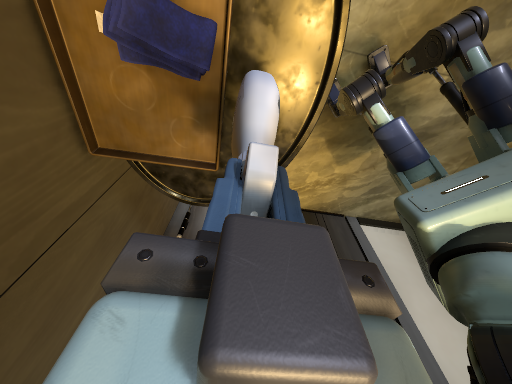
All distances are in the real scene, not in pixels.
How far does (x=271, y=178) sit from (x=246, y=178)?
0.048 feet

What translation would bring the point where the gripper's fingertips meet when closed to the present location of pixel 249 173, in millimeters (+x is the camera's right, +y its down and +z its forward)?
(-3, 1, -43)

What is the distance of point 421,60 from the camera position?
1.693ft

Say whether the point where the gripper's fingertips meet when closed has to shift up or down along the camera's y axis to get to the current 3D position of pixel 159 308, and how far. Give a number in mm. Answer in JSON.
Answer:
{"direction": "down", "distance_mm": 43}

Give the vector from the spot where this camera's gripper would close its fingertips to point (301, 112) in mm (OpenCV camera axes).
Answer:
(89, -141, 222)

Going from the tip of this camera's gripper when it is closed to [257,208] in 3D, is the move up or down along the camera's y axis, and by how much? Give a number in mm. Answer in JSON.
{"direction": "down", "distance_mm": 22}

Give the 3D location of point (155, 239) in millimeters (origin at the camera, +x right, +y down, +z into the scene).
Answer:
(-35, 17, 69)

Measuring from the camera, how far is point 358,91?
49.2 cm

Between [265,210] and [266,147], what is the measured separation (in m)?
0.039

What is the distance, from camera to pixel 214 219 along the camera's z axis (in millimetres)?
94

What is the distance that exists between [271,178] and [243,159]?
4.7 centimetres

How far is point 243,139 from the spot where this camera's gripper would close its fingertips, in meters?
0.045

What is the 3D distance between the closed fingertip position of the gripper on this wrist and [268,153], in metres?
0.041

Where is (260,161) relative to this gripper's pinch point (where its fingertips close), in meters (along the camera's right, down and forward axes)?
(0.004, -0.006, -0.040)

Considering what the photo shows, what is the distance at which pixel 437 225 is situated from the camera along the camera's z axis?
31.8 centimetres

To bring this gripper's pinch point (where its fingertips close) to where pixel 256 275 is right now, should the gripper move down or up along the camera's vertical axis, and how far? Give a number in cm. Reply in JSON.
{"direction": "down", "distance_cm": 3.0}

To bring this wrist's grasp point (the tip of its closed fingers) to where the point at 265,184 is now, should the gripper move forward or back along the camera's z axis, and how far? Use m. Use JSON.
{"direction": "back", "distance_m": 0.041}

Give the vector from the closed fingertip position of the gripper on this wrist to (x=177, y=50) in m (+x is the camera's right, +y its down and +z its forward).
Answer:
(-0.117, -0.201, 0.138)

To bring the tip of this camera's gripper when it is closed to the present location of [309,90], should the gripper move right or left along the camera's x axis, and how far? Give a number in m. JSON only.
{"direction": "right", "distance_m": 0.098}

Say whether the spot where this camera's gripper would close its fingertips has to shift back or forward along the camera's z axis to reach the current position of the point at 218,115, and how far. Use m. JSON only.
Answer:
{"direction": "forward", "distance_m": 0.220}
